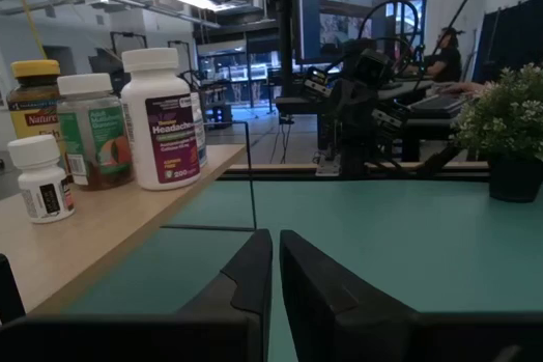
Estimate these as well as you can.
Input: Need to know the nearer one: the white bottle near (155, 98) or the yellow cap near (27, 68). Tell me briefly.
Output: The white bottle, I think.
